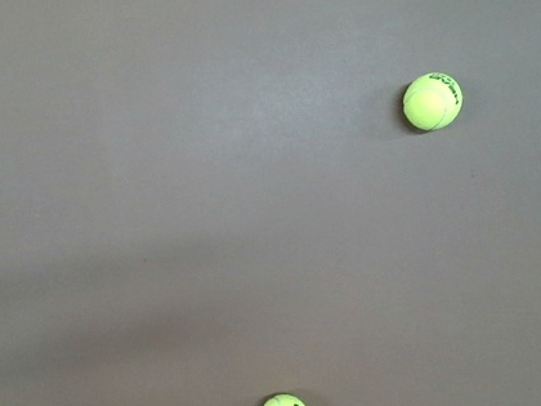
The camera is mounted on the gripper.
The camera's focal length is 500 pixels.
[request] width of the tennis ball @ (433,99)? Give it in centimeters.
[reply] 6.6 centimetres
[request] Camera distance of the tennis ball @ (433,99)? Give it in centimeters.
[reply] 58.6 centimetres
